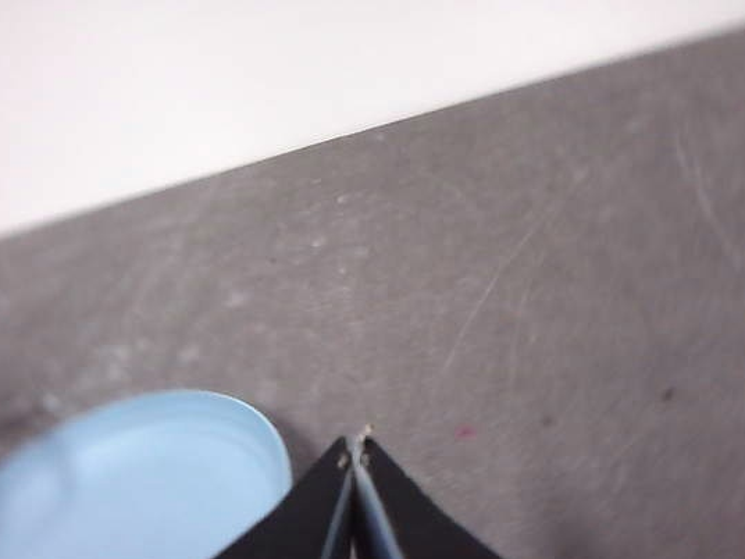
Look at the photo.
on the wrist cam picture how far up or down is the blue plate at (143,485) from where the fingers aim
12.2 cm down.
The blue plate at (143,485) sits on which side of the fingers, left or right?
Left.
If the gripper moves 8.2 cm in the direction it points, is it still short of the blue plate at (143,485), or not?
Yes.
